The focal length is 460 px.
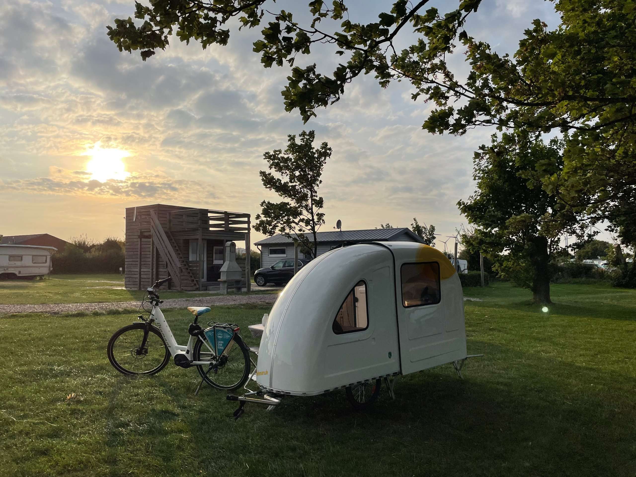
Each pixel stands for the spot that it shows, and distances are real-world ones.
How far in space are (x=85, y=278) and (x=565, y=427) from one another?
39682mm

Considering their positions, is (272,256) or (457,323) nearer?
(457,323)

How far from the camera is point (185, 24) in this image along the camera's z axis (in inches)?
182

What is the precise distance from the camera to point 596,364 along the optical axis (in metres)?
8.59

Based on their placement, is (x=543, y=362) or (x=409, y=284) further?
(x=543, y=362)

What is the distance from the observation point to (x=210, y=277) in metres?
26.7

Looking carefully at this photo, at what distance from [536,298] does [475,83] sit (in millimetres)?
14990

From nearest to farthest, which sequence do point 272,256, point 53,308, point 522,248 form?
point 53,308 < point 522,248 < point 272,256

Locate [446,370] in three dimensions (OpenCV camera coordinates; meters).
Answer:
(2.13, 2.19, 7.64)

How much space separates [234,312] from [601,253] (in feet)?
176

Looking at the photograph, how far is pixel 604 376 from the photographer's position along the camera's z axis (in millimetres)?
7695

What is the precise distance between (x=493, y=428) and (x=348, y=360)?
6.07ft

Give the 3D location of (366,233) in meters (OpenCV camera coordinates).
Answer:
(3.76, -0.41, 35.53)

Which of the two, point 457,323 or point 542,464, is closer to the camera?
point 542,464

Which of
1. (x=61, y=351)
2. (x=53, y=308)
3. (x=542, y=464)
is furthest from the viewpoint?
(x=53, y=308)

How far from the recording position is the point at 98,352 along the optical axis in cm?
832

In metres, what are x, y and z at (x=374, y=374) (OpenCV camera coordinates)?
(0.64, 1.53, 5.20)

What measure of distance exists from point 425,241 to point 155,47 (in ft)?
108

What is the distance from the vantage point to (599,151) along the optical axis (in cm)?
727

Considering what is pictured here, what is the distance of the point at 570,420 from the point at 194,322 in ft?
16.2

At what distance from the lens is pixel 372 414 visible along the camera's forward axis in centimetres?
552

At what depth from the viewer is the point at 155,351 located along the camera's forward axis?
677cm

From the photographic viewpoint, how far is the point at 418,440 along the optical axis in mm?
4793
